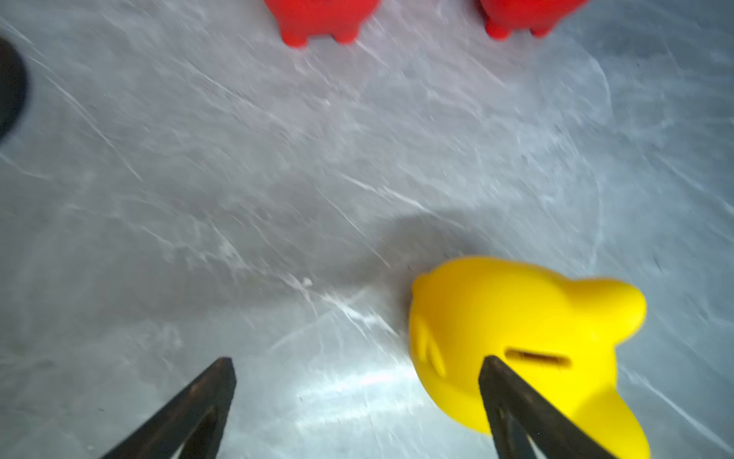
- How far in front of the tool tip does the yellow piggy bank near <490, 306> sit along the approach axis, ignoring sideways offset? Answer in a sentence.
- Only counting the approach direction, the yellow piggy bank near <490, 306> is forward of the fingertip plane by 41 mm.
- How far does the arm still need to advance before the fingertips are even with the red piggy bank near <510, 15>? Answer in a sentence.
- The gripper's remaining advance to be level with the red piggy bank near <510, 15> is 226 mm.
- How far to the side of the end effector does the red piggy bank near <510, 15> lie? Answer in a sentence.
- For the fingers to line up with the red piggy bank near <510, 15>, the hand should shift 138 mm to the right.
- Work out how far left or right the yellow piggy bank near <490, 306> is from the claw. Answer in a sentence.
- The lateral shift required before the jaws line up with the yellow piggy bank near <490, 306> is 70 mm to the right.
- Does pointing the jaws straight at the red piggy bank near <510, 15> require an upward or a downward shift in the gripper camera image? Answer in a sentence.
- In the wrist camera image, pointing straight at the red piggy bank near <510, 15> requires the gripper to move up.
